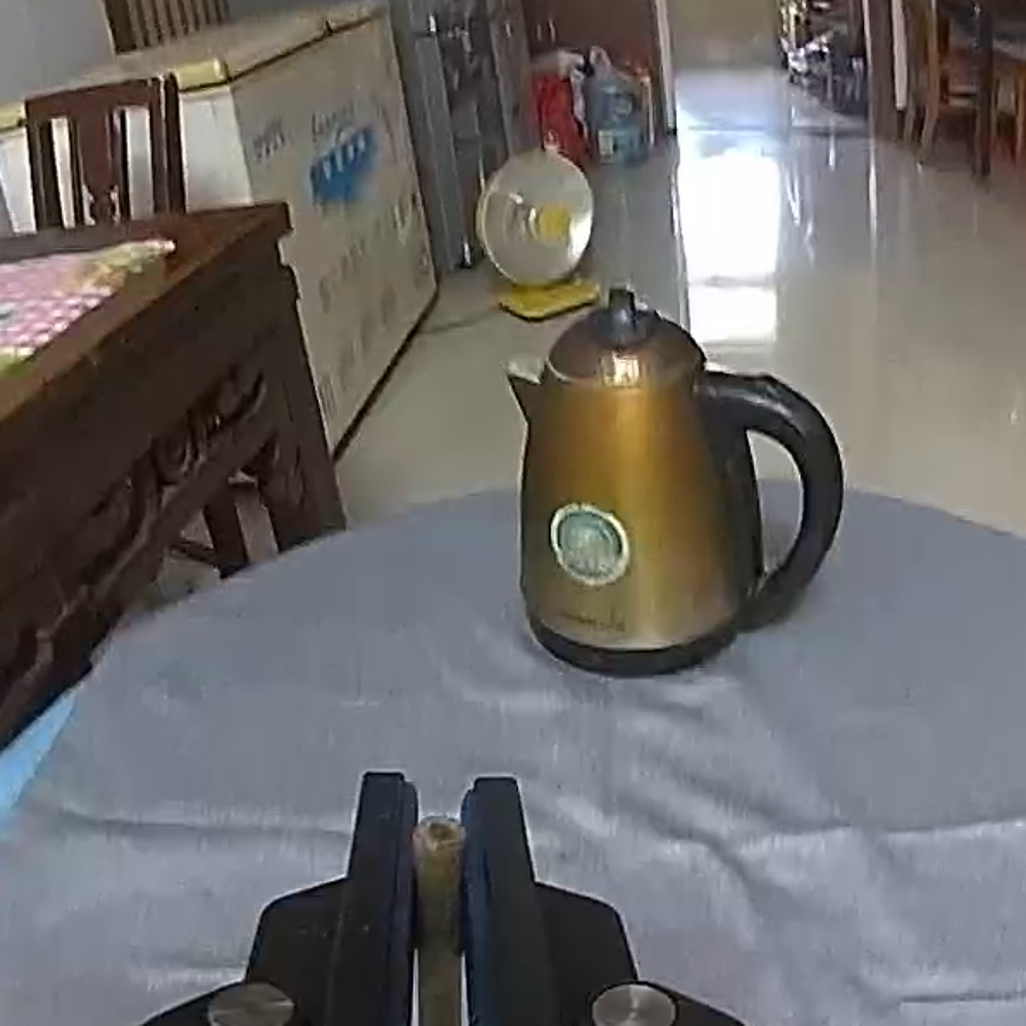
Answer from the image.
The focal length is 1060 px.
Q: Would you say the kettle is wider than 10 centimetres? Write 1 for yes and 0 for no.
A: 1
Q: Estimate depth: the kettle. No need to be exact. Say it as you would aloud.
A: sixty-two centimetres
